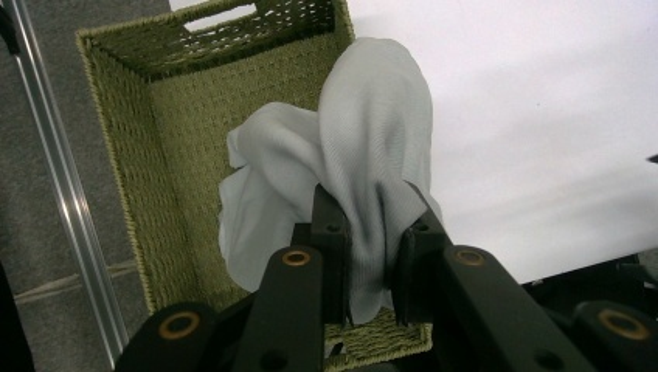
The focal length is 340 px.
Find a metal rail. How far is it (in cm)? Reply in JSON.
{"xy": [62, 194], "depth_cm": 106.7}
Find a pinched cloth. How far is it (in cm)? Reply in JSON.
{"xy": [373, 155], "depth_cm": 9.3}
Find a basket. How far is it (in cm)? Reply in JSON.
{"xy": [155, 155], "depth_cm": 40.2}
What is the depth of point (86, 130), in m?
1.084
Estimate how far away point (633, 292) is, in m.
0.521
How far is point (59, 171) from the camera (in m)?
1.068
